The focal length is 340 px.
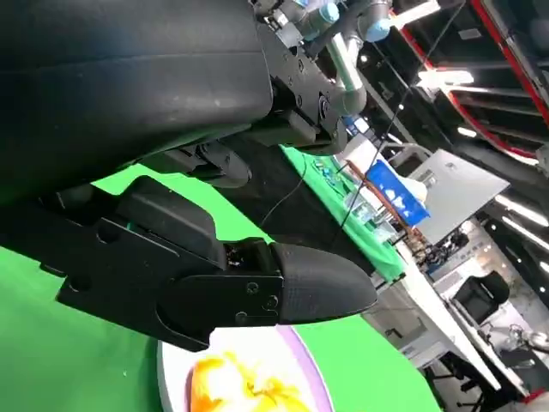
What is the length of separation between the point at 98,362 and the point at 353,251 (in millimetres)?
879

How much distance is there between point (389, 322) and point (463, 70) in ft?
15.55

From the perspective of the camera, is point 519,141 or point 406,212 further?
point 519,141

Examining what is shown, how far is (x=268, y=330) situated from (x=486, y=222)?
20.408 ft

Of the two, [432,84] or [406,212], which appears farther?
[432,84]

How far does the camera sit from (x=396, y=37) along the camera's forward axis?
5.67 m

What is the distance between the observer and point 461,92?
19.592 feet

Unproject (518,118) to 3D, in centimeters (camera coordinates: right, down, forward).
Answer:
(388.7, -145.5, 542.6)

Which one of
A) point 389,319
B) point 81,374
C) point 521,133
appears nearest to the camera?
point 81,374

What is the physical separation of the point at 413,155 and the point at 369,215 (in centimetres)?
539.8

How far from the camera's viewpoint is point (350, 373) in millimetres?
463

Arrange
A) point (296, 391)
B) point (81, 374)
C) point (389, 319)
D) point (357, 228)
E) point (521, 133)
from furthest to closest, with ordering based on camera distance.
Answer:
point (521, 133), point (389, 319), point (357, 228), point (296, 391), point (81, 374)

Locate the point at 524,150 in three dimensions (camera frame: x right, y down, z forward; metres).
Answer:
(4.087, -0.947, 5.566)

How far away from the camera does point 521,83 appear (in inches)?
177.81

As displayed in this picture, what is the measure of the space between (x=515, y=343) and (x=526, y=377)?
214 millimetres

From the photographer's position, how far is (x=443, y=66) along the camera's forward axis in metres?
5.88

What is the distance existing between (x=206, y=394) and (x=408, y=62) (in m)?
6.58

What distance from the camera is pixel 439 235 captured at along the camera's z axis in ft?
4.31

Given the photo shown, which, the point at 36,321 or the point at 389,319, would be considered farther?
the point at 389,319

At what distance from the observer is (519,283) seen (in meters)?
5.46

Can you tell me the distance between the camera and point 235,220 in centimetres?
53.6

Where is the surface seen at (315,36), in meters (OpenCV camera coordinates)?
(0.158, -0.752, 1.474)

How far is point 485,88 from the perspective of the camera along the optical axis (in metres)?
5.46
